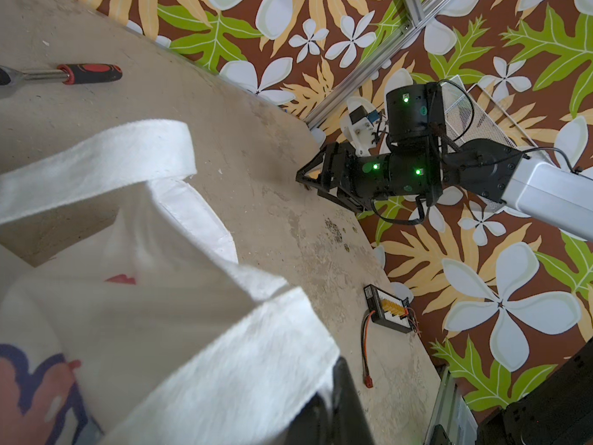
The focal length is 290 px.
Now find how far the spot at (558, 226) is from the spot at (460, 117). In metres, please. 0.467m.
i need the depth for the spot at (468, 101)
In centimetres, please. 63.4cm.
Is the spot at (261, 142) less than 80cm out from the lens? Yes.
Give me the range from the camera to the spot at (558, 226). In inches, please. 10.7in.
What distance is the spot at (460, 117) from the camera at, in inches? 25.5in.
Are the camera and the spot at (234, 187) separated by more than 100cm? No.
